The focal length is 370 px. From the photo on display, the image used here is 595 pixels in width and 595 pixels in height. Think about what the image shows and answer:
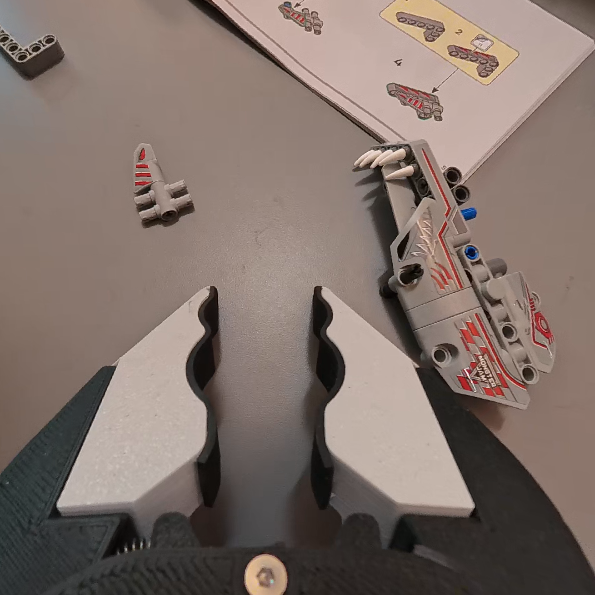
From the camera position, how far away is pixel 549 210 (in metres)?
0.182

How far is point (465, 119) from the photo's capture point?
0.195 metres

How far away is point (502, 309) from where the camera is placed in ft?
0.467

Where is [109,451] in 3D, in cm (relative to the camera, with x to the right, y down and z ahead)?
(-3.6, 3.0, 6.6)

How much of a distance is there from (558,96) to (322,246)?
14.8cm

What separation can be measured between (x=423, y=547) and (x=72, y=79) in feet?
0.782

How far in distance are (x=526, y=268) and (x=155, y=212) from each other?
0.537 feet

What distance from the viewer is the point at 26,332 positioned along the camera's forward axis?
0.140 metres

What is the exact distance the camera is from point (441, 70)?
0.673 ft

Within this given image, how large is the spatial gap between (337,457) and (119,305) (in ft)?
0.385

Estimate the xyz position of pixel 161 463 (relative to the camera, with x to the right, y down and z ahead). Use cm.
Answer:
(-2.6, 3.2, 6.5)

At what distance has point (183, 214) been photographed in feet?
0.541

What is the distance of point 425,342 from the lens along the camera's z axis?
0.141 m

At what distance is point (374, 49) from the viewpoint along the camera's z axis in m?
0.207

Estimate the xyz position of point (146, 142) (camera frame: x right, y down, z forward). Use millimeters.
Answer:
(-74, -73, 176)

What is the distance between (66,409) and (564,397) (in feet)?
0.571

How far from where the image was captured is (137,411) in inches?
2.95

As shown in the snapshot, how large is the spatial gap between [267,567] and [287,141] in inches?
6.91
